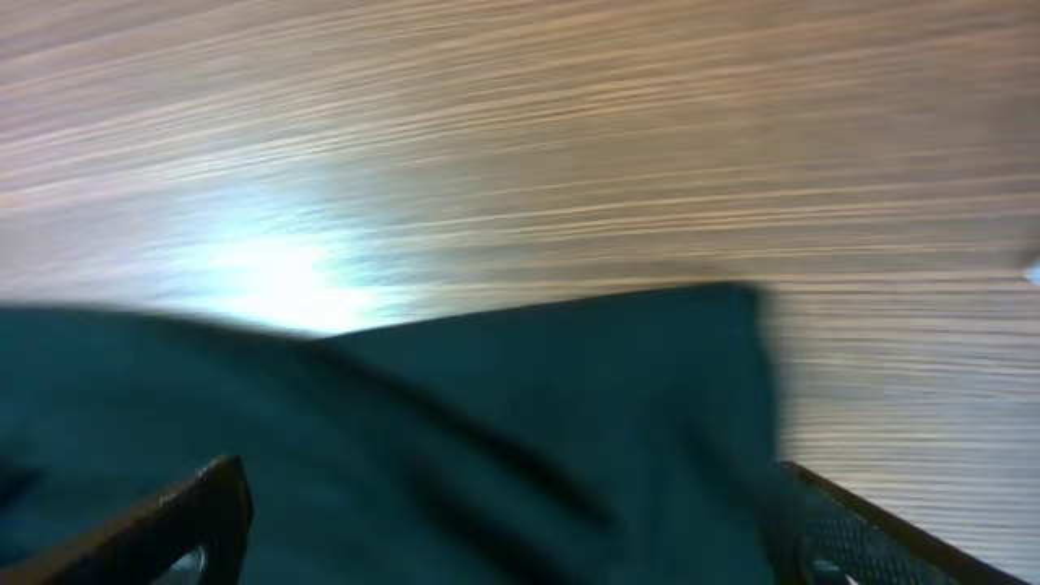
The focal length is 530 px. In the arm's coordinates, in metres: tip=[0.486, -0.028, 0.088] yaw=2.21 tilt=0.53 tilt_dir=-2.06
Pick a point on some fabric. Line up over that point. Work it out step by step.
Fabric: at (532, 444)
Spot straight below the gripper: (581, 400)
Error right in the image ≈ -0.018 m
Error up in the image ≈ -0.018 m
Image right, in the arm's axes = (cos(yaw), sin(yaw)) = (cos(2.21), sin(2.21)) = (-0.597, 0.803)
Image up, in the arm's axes = (-sin(yaw), cos(yaw)) = (-0.803, -0.597)
Move = error right × image right + error up × image up = -0.018 × (-0.597, 0.803) + (-0.018) × (-0.803, -0.597) = (0.025, -0.004) m
New position = tip + move = (0.486, -0.028) + (0.025, -0.004) = (0.511, -0.032) m
Length of the move = √(0.025² + (-0.004)²) = 0.025 m
Lined up before moving (within 0.02 m)? 0.025 ≥ 0.02, so no
